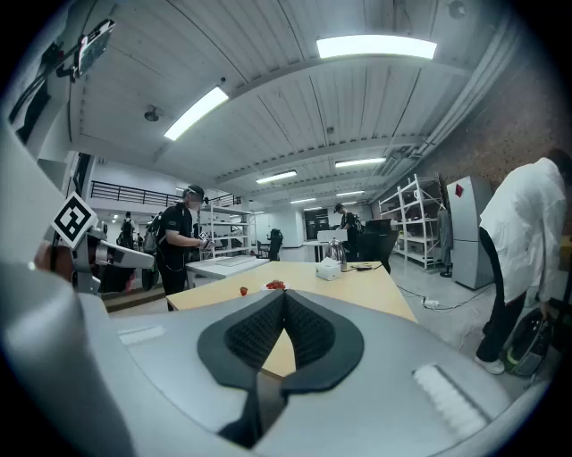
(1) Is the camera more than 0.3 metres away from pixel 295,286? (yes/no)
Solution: Yes
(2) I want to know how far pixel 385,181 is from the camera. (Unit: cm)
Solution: 431.0 centimetres
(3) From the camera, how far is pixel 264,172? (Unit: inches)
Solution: 144.2 inches
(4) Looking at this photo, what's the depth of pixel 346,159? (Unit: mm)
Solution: 3266 millimetres
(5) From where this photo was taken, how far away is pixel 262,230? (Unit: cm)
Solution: 559.3 centimetres
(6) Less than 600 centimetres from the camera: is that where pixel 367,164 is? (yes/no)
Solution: Yes
